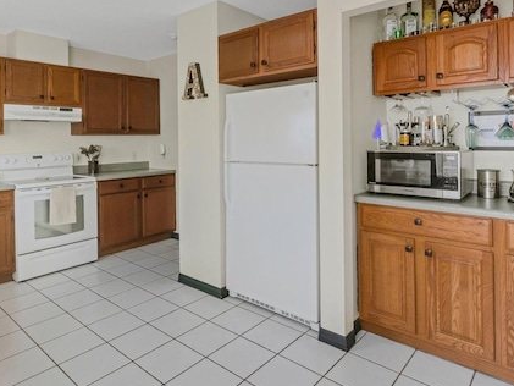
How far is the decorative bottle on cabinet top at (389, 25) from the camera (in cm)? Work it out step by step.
Edges: (389, 7), (390, 39)
Actual size ≈ 25.0 cm
Size in the image = √((390 - 389)² + (39 - 7)²) = 32 px
Focal length ≈ 360 px
Depth = focal length × actual size / size in the image = 360 × 25.0 / 32 = 281.2 cm
